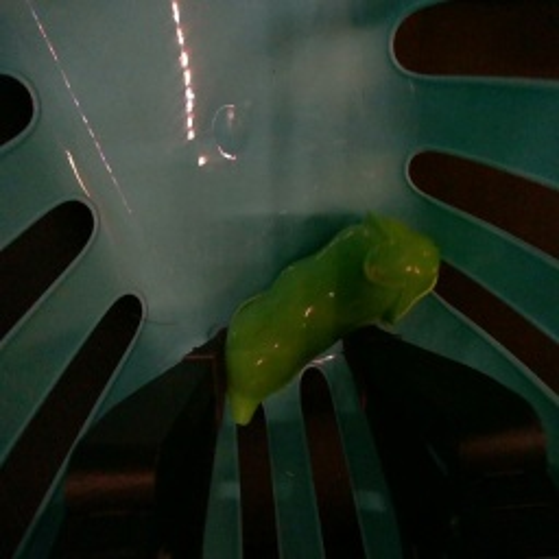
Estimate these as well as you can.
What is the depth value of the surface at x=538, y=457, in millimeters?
~72 mm
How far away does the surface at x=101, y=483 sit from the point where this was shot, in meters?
~0.069 m
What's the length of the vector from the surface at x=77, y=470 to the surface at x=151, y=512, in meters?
~0.017 m
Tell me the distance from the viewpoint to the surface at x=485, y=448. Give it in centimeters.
~7.2 cm
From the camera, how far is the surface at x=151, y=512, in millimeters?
~68 mm
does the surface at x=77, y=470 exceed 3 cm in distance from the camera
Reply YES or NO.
YES
